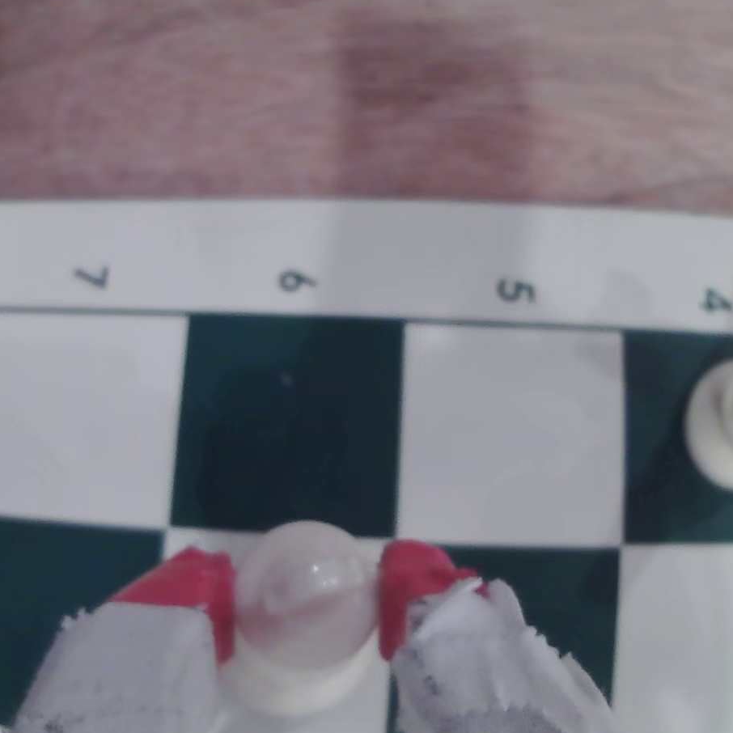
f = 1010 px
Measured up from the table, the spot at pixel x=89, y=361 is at 0 centimeters.
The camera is 16 centimeters above the table.
